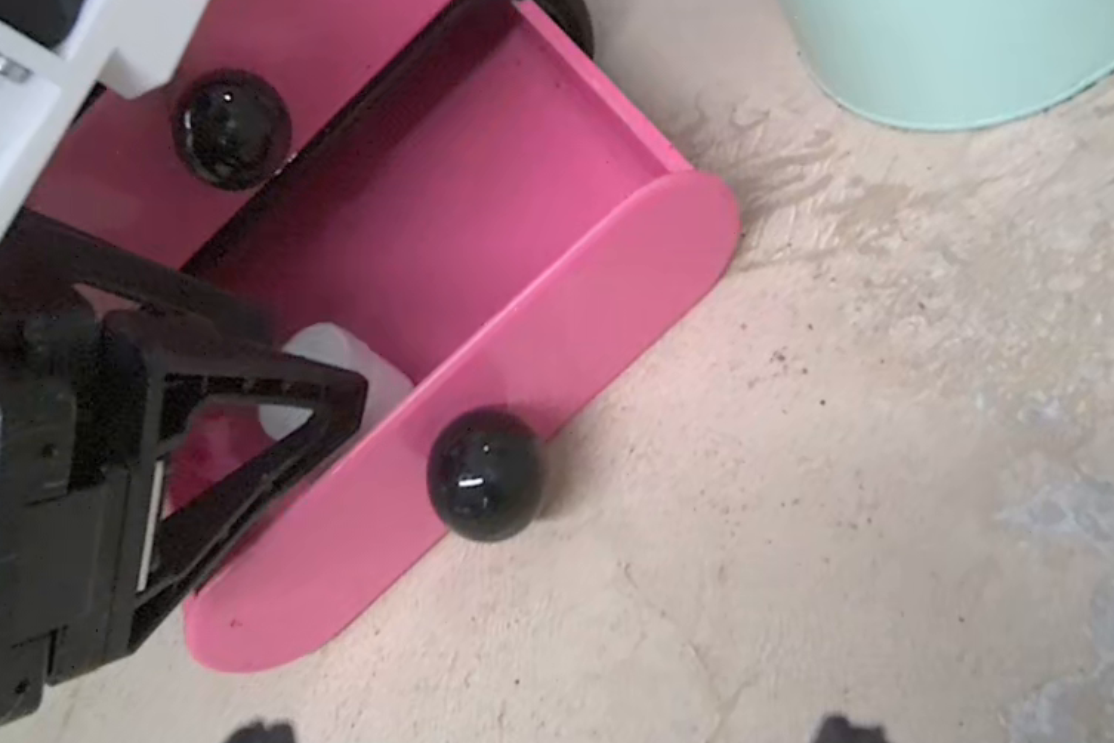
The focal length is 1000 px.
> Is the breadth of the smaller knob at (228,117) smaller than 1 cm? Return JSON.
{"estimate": false}
